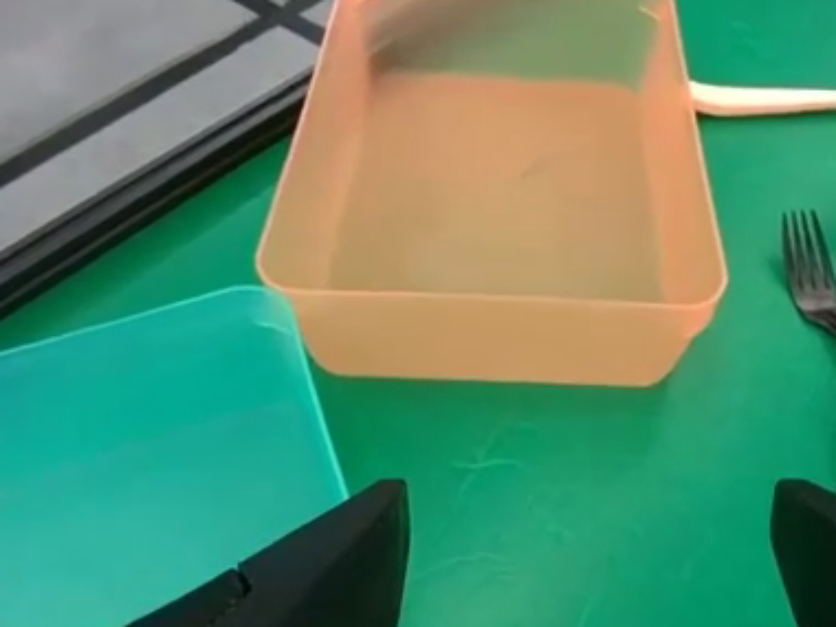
Left or right of the claw is the dark fork at (x=810, y=271)?
A) left
B) right
B
How far in front of the tool tip does the dark fork at (x=810, y=271) sit along the approach axis, ignoring sideways offset?
A) 13cm
B) 27cm
B
